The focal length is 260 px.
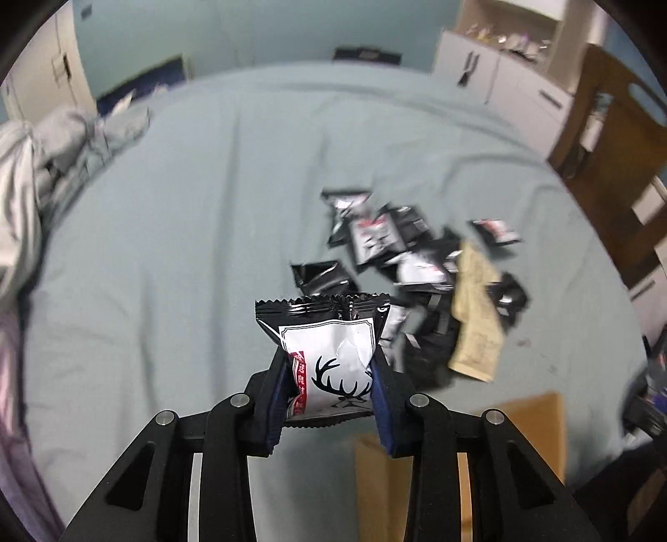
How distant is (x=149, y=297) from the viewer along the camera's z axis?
226 mm

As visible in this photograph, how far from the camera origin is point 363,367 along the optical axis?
10.9cm

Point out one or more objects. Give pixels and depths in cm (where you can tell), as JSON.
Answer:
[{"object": "tan paper sachet", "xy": [475, 316], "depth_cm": 22.3}, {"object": "black-and-white deer-logo snack packet", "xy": [327, 350], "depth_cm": 10.9}, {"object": "wooden chair", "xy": [613, 138]}]

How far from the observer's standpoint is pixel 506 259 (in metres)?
0.291

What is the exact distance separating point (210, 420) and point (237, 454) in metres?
0.017

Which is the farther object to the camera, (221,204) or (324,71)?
(324,71)

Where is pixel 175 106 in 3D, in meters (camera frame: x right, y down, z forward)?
(-0.399, -0.460, 0.453)

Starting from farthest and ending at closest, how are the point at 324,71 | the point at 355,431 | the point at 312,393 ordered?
the point at 324,71
the point at 355,431
the point at 312,393

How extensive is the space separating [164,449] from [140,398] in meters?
0.193

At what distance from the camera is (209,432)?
0.198ft

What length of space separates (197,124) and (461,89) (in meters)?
0.891

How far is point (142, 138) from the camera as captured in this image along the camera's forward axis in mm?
381

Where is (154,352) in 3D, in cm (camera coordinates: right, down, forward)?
(-17.1, 6.6, 20.1)

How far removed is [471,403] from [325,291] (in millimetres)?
184

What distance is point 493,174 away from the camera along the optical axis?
377 millimetres

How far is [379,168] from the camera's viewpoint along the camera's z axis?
34.2 cm

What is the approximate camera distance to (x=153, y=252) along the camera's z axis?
25.2cm
